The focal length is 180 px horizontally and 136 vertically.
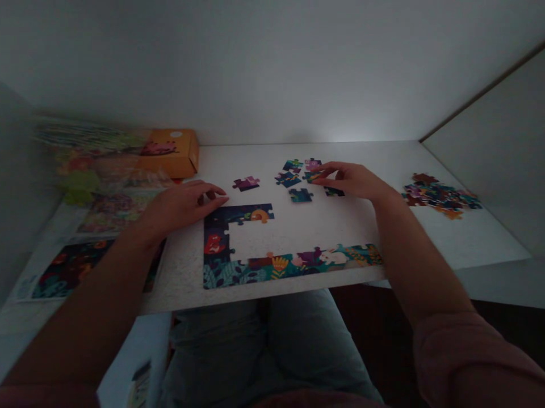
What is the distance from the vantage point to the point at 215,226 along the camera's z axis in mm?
331

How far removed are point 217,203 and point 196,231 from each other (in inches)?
3.07

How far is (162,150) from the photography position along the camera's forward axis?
0.34 meters

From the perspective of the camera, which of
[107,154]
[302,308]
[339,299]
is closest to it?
[107,154]

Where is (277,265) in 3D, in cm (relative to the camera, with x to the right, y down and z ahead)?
(0.8, 13.8, 30.1)

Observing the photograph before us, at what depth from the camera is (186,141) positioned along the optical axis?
1.192ft

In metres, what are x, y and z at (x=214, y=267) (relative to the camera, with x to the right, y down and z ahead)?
(-0.097, 0.139, 0.293)

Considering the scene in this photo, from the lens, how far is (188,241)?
1.026 ft

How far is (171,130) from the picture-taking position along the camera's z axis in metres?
0.38

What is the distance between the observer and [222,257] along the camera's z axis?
0.30 m

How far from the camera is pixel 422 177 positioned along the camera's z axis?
1.442 feet

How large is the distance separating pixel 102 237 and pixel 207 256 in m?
0.16

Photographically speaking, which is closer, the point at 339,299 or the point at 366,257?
the point at 366,257

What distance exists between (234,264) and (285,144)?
400 mm

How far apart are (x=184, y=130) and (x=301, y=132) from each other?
11.32 inches

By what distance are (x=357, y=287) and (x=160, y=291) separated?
88.0 cm

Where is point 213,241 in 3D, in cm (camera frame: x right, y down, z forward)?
(-10.5, 8.9, 31.5)

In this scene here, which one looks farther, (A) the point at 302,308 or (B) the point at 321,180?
(A) the point at 302,308

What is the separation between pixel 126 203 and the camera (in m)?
0.34

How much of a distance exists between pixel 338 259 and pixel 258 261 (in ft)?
0.46

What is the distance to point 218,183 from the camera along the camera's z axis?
15.25 inches

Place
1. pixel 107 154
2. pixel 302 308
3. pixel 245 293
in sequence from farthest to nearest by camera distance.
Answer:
pixel 302 308 > pixel 107 154 > pixel 245 293
